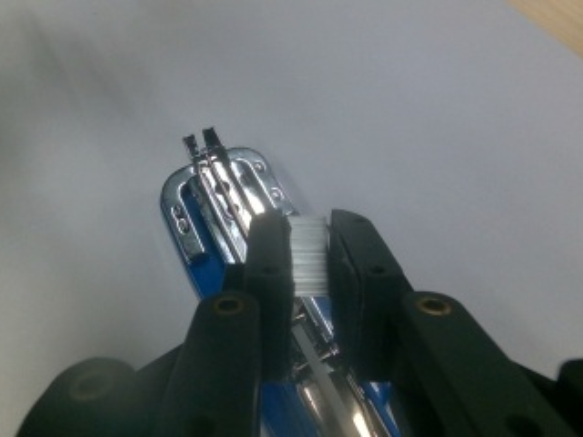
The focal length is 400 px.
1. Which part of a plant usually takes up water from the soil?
The roots
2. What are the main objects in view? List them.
Stapler, ridged silvery block, black gripper fingers
3. I'd like the distance from the camera to pixel 232,73. Measure in millimetres. Number only.
240
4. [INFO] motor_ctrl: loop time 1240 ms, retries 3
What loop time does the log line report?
1240 ms
5. is pixel 330,66 nearer to camera compared to the stapler at 221,195
Answer yes or no.
no
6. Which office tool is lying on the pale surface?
Stapler
7. Kindly provide the distance between pixel 560,110 and the stapler at 221,195. Measure in millimetres. Number only.
193
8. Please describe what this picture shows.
A black gripper holds a small ridged silvery block above a blue and chrome stapler lying on a pale surface.
